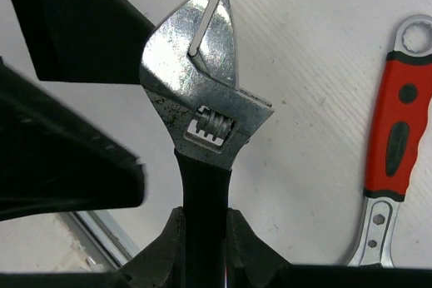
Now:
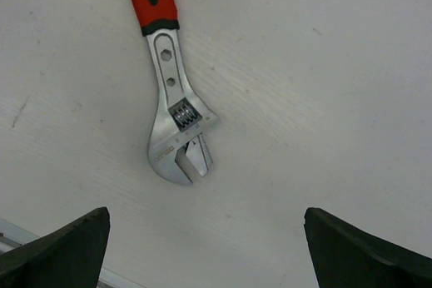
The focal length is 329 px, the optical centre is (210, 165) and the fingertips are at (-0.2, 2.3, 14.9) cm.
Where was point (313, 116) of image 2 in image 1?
out of view
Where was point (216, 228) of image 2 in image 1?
out of view
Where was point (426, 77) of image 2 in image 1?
out of view
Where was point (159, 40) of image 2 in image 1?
[378, 204]
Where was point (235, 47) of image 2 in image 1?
out of view
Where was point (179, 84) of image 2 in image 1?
[380, 250]
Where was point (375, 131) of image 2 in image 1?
out of view
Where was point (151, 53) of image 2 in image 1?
[366, 214]
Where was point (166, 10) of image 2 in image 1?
[398, 183]
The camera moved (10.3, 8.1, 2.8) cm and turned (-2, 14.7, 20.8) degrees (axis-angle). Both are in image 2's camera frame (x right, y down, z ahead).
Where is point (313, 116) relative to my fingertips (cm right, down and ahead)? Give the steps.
Match in image 1: out of view, so can't triangulate
Depth ≈ 28.5 cm
Right of the camera = (x - centre x) * depth / focal length = (313 - 210) * 28.5 / 329 = 8.9 cm
Down from the camera = (y - centre y) * depth / focal length = (116 - 165) * 28.5 / 329 = -4.2 cm
From the fingertips = (right, down, depth) - fingertips = (8.9, -4.2, 28.5) - (-0.2, 2.3, 14.9) = (9.1, -6.5, 13.6) cm
If I closed now, would that point be between the fingertips? no
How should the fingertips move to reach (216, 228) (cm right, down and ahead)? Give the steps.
Match in image 1: out of view, so can't triangulate
Depth ≈ 29.4 cm
Right of the camera = (x - centre x) * depth / focal length = (216 - 210) * 29.4 / 329 = 0.5 cm
Down from the camera = (y - centre y) * depth / focal length = (228 - 165) * 29.4 / 329 = 5.6 cm
From the fingertips = (right, down, depth) - fingertips = (0.5, 5.6, 29.4) - (-0.2, 2.3, 14.9) = (0.7, 3.3, 14.5) cm
If I closed now, would that point be between the fingertips? no
